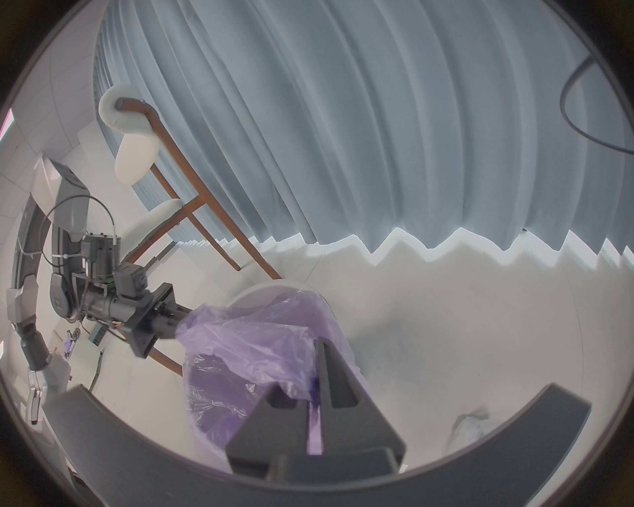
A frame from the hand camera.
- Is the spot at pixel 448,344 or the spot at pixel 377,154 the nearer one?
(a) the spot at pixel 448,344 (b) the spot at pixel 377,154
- a
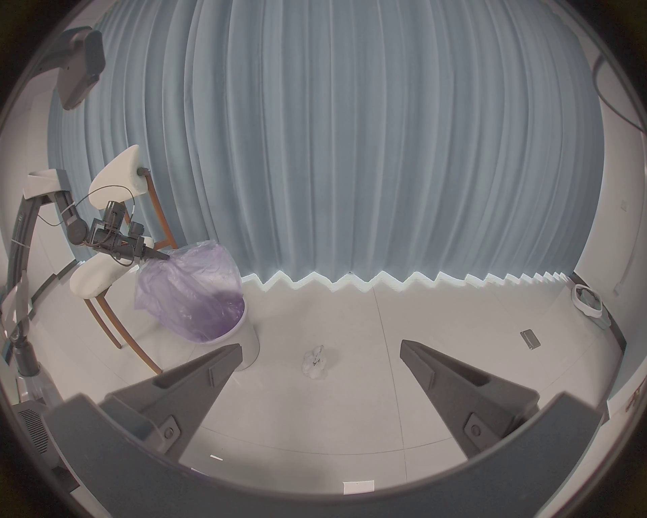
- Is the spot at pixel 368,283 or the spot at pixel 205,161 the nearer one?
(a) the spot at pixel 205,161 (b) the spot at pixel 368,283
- a
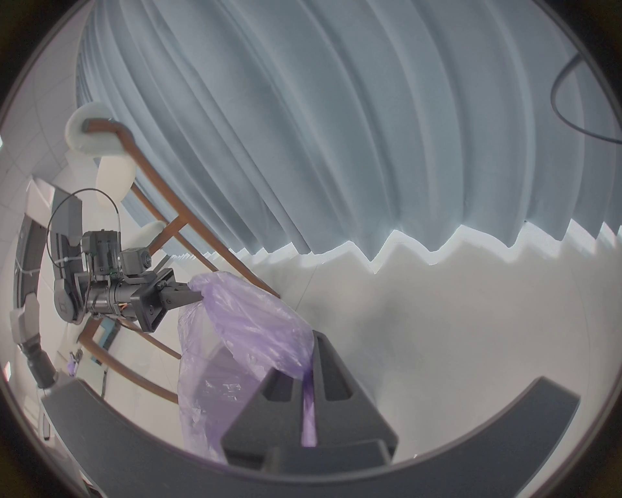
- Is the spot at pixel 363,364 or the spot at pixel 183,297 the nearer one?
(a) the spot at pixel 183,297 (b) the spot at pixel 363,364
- a
